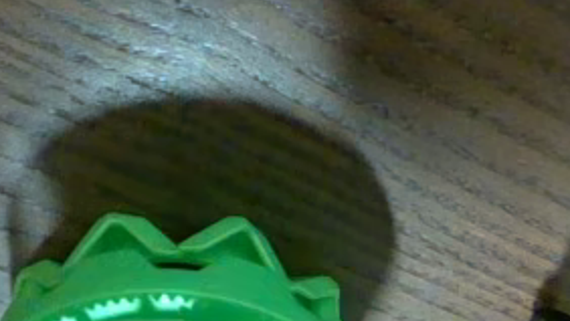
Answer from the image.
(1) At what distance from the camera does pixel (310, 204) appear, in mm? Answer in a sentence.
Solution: Judging by eye, pixel (310, 204) is 87 mm from the camera.
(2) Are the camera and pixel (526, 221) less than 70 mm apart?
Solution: No.
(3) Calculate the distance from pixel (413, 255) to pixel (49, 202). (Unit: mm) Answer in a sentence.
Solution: The distance of pixel (413, 255) from pixel (49, 202) is about 50 mm.
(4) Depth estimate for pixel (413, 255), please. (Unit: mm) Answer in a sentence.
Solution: The distance from the camera to pixel (413, 255) is 94 mm.
